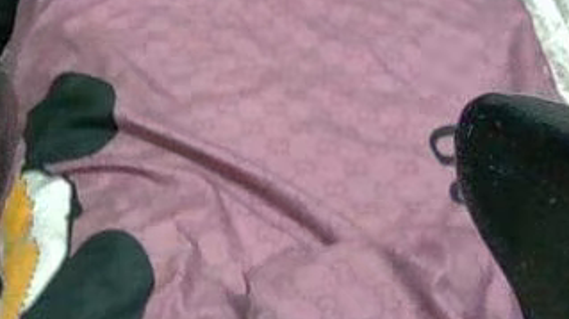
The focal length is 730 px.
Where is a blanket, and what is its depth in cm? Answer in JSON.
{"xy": [282, 102], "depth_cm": 54.8}
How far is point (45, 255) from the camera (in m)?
0.47
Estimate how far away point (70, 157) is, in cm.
51.1
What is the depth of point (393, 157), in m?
0.51
